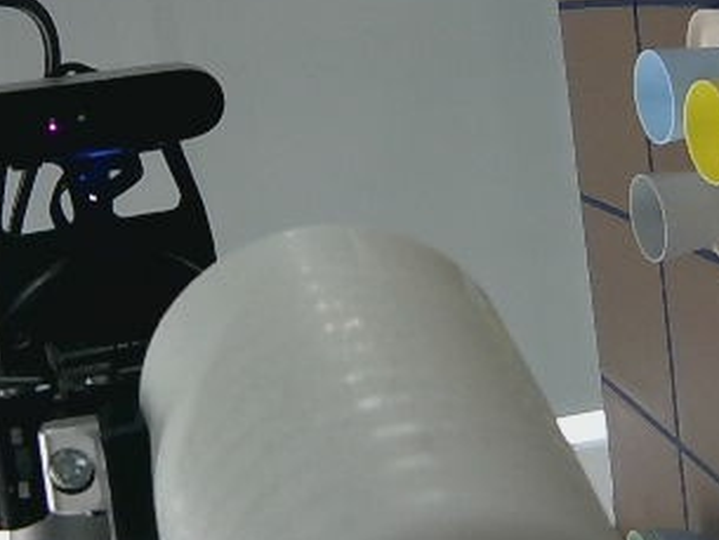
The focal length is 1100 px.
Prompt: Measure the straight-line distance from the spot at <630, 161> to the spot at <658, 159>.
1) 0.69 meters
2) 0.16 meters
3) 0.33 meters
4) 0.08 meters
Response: 4) 0.08 meters

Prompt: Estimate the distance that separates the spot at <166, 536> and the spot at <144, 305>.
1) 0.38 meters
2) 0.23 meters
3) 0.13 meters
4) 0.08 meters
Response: 3) 0.13 meters

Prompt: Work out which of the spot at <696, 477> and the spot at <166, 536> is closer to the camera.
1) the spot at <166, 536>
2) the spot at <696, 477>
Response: 1) the spot at <166, 536>

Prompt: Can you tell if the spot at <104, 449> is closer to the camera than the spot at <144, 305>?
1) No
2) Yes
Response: 2) Yes

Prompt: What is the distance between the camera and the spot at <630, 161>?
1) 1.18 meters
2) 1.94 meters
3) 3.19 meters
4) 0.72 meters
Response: 1) 1.18 meters

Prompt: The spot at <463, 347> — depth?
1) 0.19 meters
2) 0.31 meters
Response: 1) 0.19 meters

